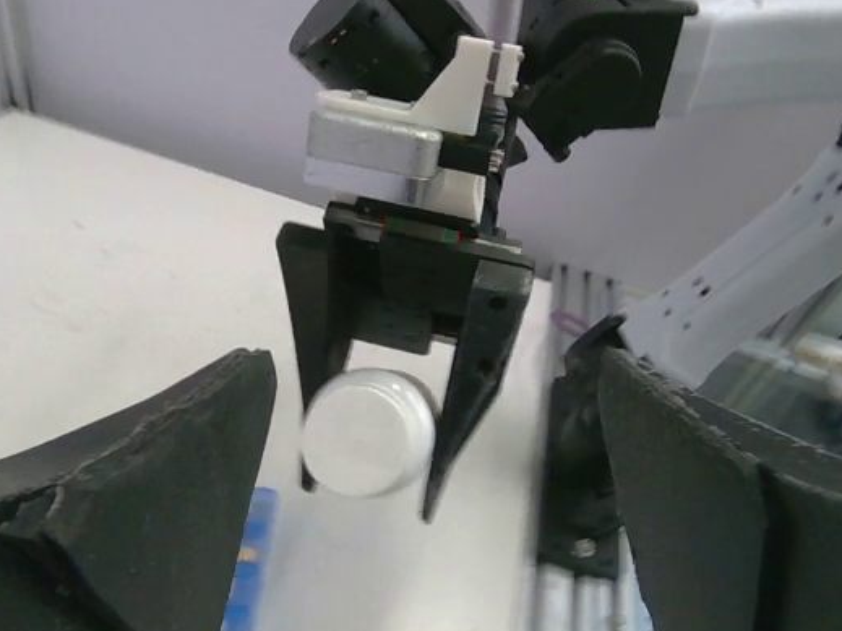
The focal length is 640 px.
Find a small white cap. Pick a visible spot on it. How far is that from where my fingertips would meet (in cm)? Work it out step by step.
Where the fingertips would meet: at (432, 362), depth ~ 14.9 cm
Small white cap: at (369, 433), depth ~ 23.8 cm
Forward = object depth - fingertip depth = 23.8 - 14.9 = 8.9 cm
Right of the fingertips ~ -2.4 cm
Down from the fingertips ~ 3.8 cm
Distance = sqrt(forward**2 + right**2 + down**2) = sqrt(8.9**2 + (-2.4)**2 + 3.8**2) = 10.0 cm
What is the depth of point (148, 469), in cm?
8.5
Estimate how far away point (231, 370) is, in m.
0.12
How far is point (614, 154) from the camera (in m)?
0.71
